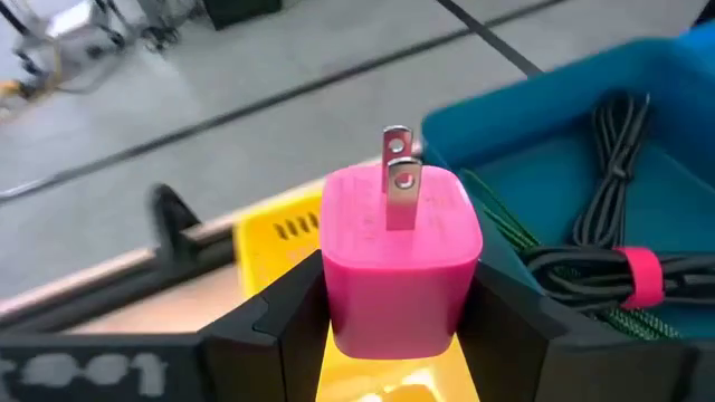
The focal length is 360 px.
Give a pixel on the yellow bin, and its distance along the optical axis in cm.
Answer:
(280, 228), 21.8 cm

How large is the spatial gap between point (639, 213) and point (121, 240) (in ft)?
5.307

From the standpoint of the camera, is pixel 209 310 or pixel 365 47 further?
pixel 365 47

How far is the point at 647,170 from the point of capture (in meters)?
0.256

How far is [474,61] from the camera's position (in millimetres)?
1761

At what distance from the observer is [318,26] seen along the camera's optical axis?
2159mm

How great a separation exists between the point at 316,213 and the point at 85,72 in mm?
2778

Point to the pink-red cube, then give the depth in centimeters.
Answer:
(401, 259), 7.6 centimeters

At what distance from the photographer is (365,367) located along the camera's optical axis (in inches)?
7.60

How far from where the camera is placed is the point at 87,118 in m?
1.940

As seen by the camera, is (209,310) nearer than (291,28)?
Yes

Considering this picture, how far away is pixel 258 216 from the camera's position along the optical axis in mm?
213

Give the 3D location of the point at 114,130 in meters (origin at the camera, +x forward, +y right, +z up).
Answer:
(1.842, -1.262, 0.388)

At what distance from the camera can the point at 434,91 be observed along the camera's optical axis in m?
1.666

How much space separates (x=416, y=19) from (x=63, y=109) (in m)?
2.071

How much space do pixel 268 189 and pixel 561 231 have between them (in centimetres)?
130.4

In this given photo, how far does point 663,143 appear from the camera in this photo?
257mm

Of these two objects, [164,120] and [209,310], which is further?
[164,120]

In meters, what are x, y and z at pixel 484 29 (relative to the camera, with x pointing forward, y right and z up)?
(1.910, 0.661, 0.936)
